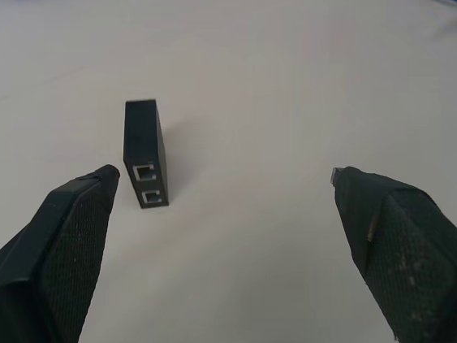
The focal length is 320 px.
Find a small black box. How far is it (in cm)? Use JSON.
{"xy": [144, 151], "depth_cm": 17.0}
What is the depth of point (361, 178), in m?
0.085
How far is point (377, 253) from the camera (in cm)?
7.5
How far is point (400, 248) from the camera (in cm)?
6.6
